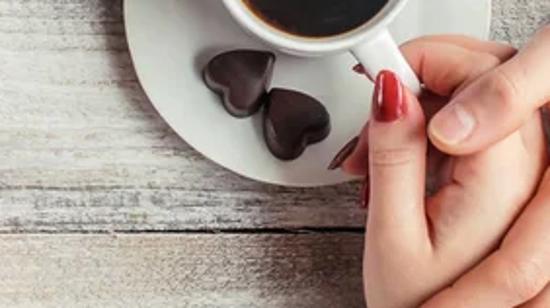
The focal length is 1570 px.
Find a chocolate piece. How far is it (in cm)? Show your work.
Position in the image: (240, 80)
Opposite edges: (235, 115), (244, 51)
Size in pixels = √((244 - 235)² + (115 - 51)²) = 65 px
Actual size ≈ 2.6 cm
Depth = focal length · actual size / size in pixels = 1570 · 2.6 / 65 = 62.8 cm
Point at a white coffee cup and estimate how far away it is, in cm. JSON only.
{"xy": [357, 38], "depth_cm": 59.8}
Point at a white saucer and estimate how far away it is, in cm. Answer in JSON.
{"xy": [205, 24], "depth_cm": 65.0}
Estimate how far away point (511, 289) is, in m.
0.598
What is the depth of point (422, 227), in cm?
60.8
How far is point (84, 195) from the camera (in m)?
0.675
